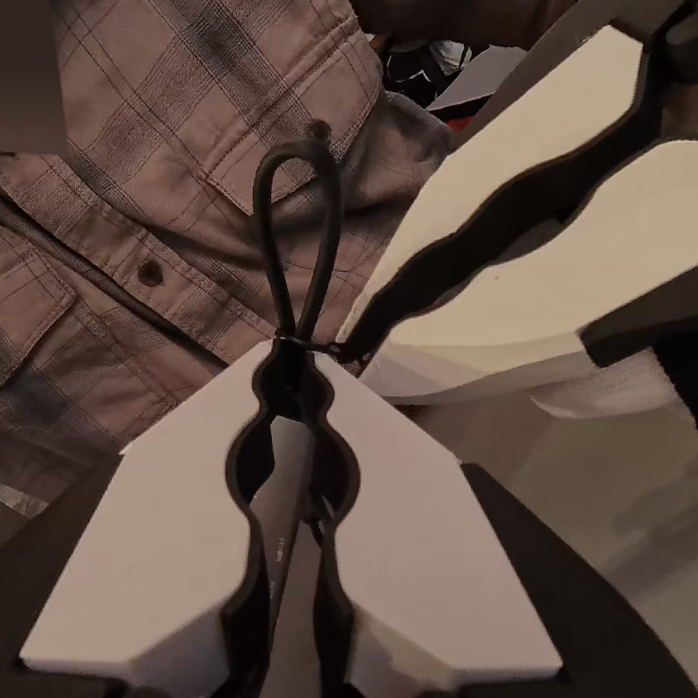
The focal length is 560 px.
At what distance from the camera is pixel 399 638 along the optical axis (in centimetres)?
6.4

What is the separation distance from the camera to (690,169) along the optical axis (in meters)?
0.109

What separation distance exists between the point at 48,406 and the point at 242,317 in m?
0.112

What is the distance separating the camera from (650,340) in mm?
105

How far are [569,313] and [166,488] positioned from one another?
3.12 inches

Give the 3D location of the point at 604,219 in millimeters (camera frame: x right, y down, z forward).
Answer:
(47, -23, 114)

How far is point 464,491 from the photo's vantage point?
0.089 metres

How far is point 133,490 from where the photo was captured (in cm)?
8.2

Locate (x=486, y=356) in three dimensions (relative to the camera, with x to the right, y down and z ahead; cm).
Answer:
(2.7, 0.3, 11.8)

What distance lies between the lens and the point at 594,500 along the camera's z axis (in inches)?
9.87

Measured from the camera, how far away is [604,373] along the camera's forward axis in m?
0.129

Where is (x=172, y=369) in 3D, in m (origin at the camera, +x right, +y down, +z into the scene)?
(-0.091, 0.012, 0.275)

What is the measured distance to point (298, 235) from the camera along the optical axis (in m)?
0.310

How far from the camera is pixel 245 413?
0.103m
